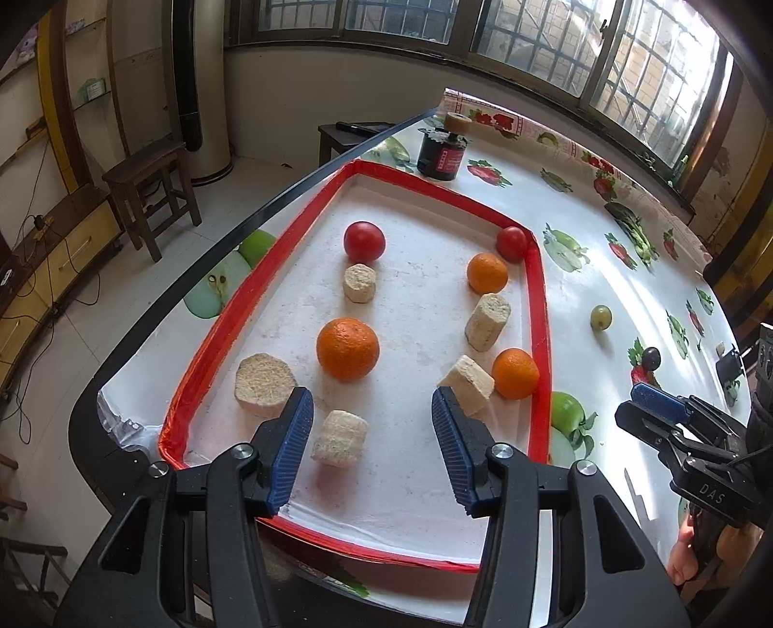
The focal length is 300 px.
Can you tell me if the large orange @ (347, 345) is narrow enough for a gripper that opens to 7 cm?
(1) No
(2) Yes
2
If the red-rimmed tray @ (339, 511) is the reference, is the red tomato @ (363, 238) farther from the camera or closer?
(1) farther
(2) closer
1
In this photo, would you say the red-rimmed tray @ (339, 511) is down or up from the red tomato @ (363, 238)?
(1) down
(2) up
1
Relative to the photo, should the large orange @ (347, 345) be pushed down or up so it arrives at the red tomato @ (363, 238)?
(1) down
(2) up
2
